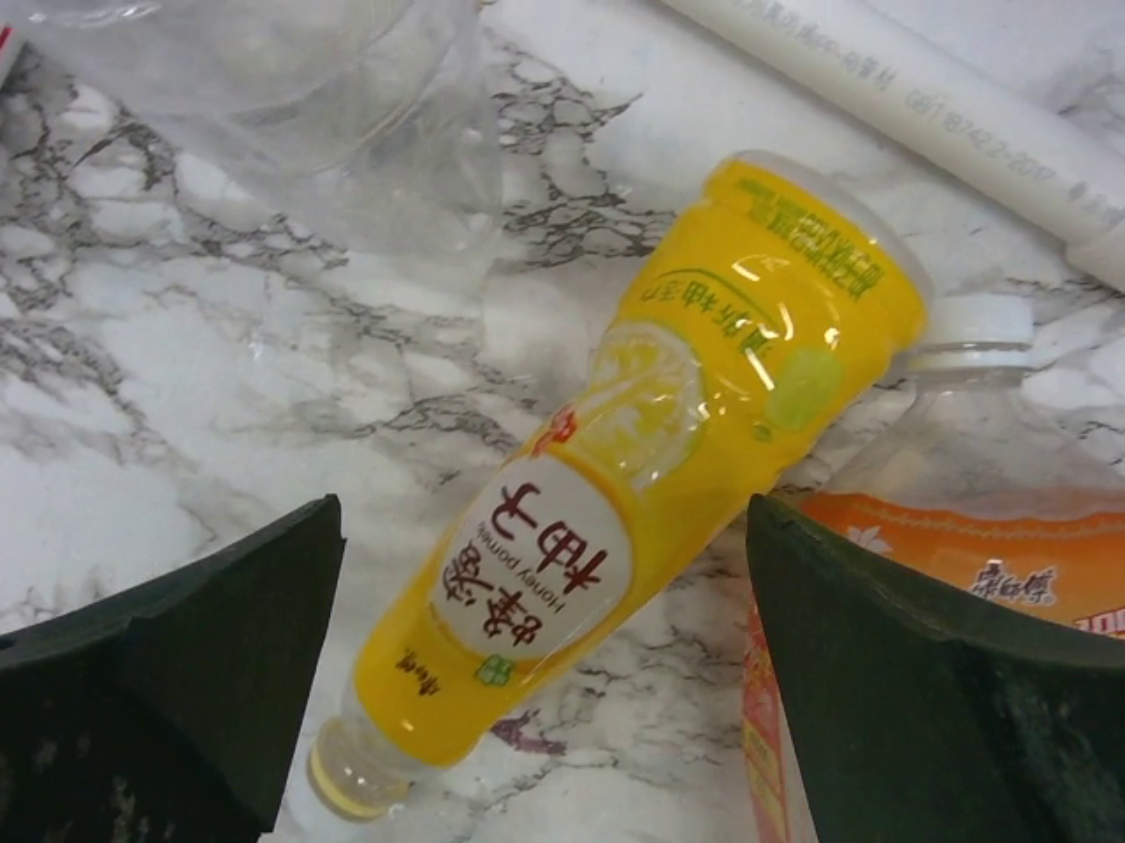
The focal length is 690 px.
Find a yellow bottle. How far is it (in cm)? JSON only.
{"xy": [779, 297], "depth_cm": 14.5}
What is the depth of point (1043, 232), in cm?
21.3
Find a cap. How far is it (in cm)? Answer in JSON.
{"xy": [978, 332], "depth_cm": 17.1}
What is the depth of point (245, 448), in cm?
23.2
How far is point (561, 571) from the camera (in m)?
0.158
